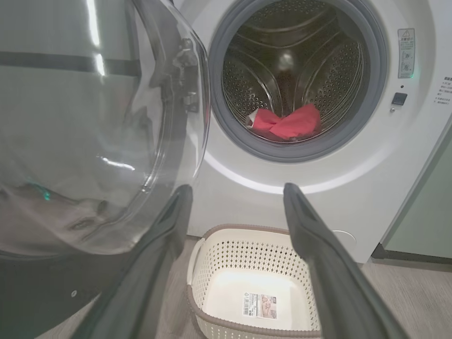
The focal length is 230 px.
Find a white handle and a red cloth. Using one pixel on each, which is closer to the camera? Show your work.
White handle: at (199, 243), depth ≈ 52.4 cm
Red cloth: at (298, 126), depth ≈ 58.3 cm
Depths: 52.4 < 58.3
Answer: white handle
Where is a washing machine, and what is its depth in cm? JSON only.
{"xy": [375, 59], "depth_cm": 41.9}
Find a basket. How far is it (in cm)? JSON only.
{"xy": [250, 293], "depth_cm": 61.2}
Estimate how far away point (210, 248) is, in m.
0.594
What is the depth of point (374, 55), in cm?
41.7
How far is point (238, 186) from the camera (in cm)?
59.2
